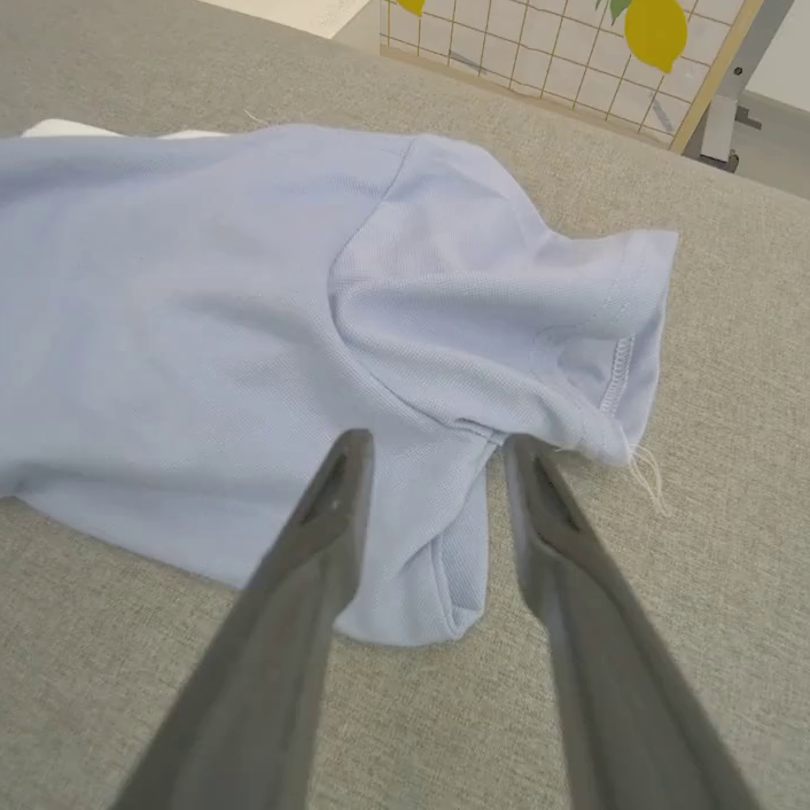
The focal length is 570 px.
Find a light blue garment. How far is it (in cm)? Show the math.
Location: (88, 326)
Edge pixels: (139, 551), (191, 141)
Apparent span = √((191 − 139)² + (551 − 141)²) = 413 px
Physical span ≈ 15.2 cm
Depth = focal length × physical span ÷ apparent span = 570 × 15.2 ÷ 413 = 21.0 cm
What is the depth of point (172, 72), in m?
0.32
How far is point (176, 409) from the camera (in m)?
0.19
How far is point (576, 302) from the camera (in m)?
0.20
